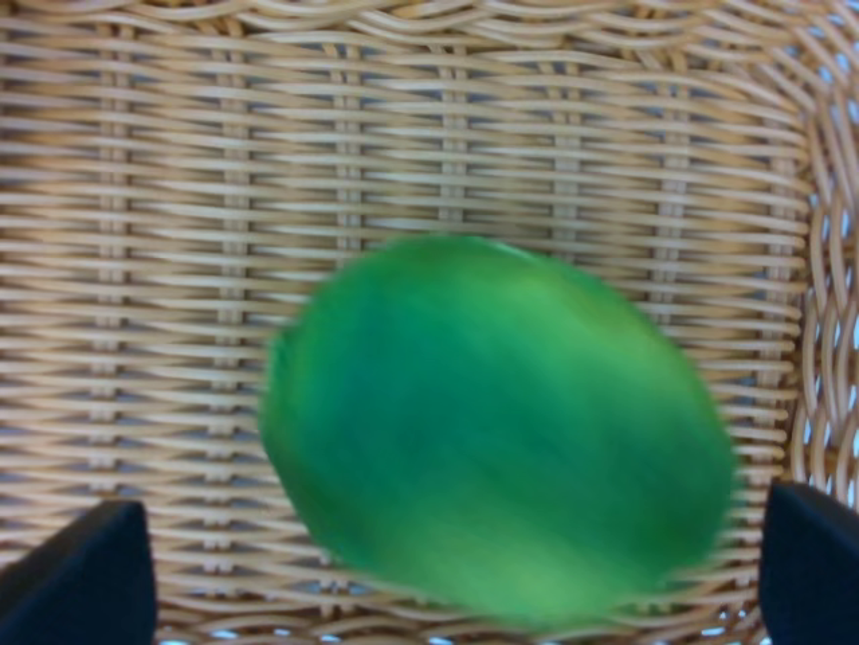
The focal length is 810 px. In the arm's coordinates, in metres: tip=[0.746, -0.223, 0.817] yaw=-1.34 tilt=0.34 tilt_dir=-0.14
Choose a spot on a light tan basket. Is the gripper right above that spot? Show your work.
Light tan basket: at (203, 200)
Where the gripper would land: (407, 428)
Offset right in the picture ≈ -0.046 m
Offset up in the picture ≈ 0.055 m
Picture right, in the arm's axes = (cos(yaw), sin(yaw)) = (cos(-1.34), sin(-1.34)) = (0.229, -0.973)
Picture up, in the arm's axes = (-sin(yaw), cos(yaw)) = (0.973, 0.229)
Move = offset right × picture right + offset up × picture up = -0.046 × (0.229, -0.973) + 0.055 × (0.973, 0.229) = (0.043, 0.057) m
Target = tip + move = (0.746, -0.223) + (0.043, 0.057) = (0.789, -0.166) m
Distance to move = √(0.043² + 0.057²) = 0.071 m
Lined up (within 0.02 m)? 0.071 ≥ 0.02, so no
